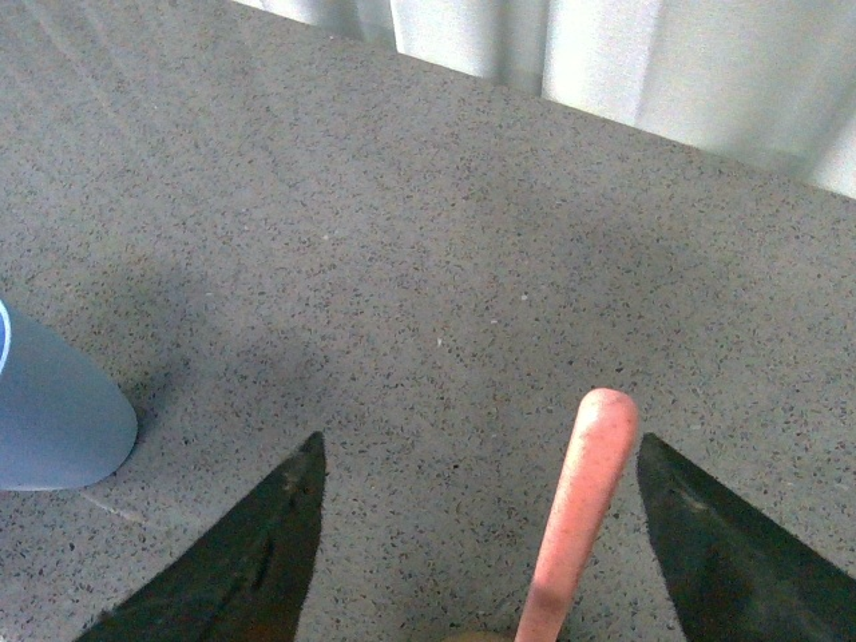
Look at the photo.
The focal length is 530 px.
Taken left-right from the claw, the light-blue cup is located 17.1 cm left.
The camera's distance to the light-blue cup comes out to 23.8 cm.
